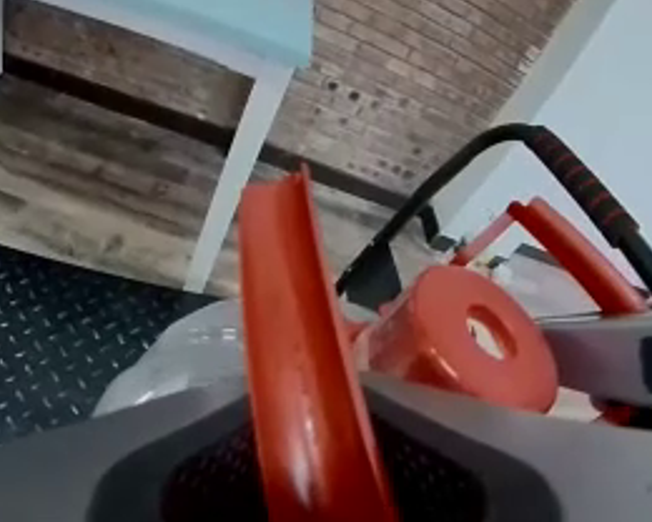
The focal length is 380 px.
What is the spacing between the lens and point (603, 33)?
3.130ft

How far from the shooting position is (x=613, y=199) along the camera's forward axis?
34.0 centimetres

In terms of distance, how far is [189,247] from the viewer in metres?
1.095

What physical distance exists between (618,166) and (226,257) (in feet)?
5.311

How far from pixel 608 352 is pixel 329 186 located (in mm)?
1540

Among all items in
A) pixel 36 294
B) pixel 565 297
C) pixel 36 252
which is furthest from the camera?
pixel 565 297

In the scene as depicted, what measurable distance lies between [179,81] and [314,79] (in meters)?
0.517

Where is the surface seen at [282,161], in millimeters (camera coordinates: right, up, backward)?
(-183, 410, -1520)

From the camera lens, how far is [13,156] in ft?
3.121

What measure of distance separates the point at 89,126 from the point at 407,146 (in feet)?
4.141

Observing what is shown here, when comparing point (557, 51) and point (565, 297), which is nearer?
point (557, 51)

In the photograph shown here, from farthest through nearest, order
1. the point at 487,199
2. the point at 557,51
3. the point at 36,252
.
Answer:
the point at 487,199 → the point at 557,51 → the point at 36,252

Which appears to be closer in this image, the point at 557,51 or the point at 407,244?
the point at 557,51

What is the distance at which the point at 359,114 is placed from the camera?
1.374 metres

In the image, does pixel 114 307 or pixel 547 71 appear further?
pixel 547 71

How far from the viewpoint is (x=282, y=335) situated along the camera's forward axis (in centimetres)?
8.2

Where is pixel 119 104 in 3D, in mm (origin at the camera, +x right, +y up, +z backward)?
(-820, 594, -1270)

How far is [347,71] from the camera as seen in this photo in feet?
4.081

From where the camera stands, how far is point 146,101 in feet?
4.216

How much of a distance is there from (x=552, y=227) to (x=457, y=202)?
1452mm

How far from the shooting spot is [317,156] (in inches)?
59.88

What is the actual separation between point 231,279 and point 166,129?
2.400 ft

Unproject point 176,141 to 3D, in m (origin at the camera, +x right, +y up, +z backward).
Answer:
(-0.588, 0.454, -1.355)
